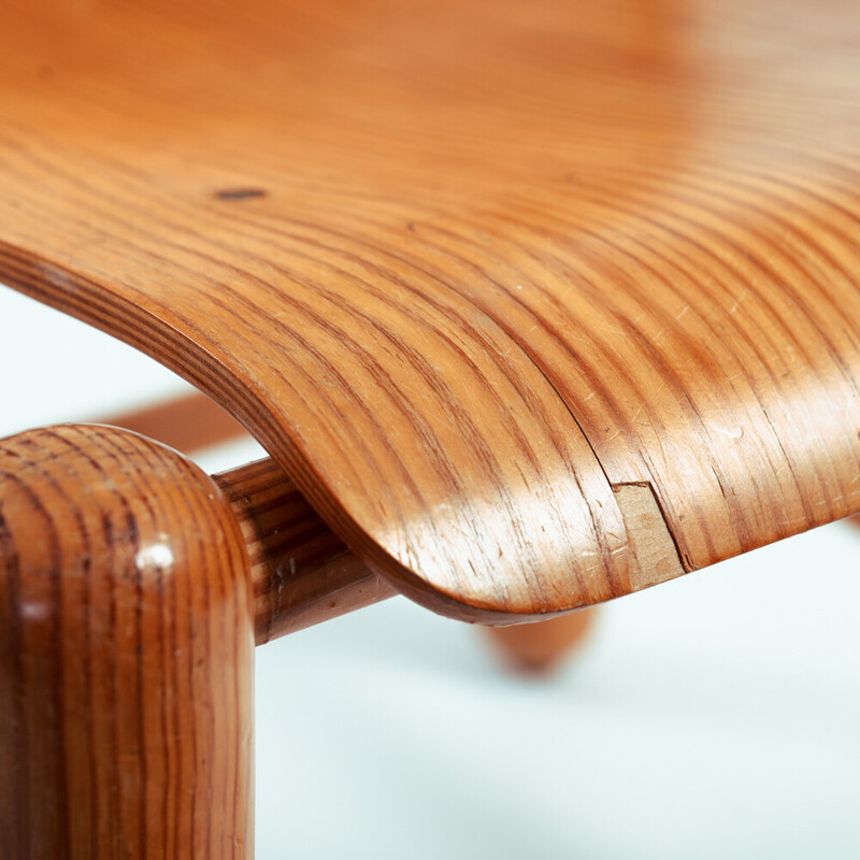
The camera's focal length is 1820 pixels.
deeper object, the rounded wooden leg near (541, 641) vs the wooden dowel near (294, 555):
the rounded wooden leg
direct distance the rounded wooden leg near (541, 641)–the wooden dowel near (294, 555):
35 cm
